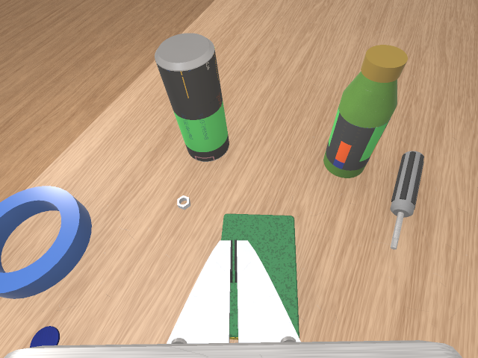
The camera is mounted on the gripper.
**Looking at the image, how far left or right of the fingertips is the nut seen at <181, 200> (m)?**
Left 0.06 m.

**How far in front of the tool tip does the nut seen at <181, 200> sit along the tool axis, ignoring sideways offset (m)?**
~0.13 m.

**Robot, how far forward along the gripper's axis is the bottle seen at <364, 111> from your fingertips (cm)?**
~9 cm.

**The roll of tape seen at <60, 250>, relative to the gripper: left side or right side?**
Left.

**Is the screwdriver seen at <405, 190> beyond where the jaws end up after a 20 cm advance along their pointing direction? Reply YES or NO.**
NO.

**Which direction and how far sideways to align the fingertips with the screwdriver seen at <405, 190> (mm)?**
Right 170 mm.

